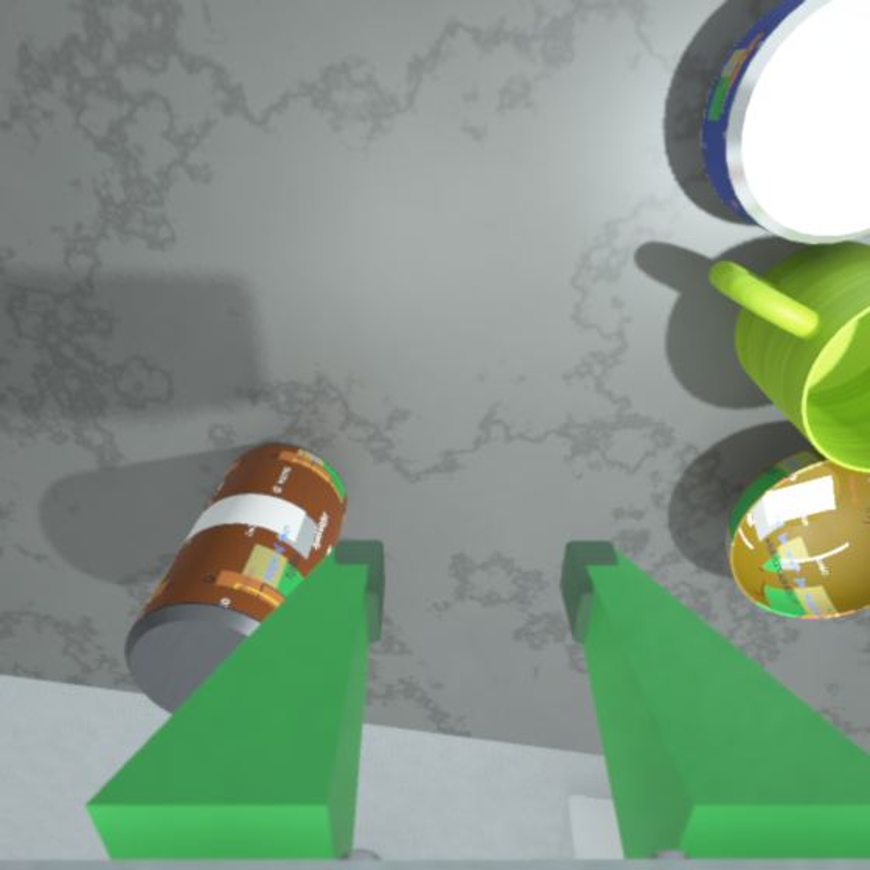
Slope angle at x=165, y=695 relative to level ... 0 degrees
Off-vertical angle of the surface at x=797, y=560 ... 45 degrees
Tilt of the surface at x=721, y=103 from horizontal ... 90 degrees
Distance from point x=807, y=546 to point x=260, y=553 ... 28 centimetres
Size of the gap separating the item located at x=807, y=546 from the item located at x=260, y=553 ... 19 centimetres
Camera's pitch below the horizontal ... 61 degrees
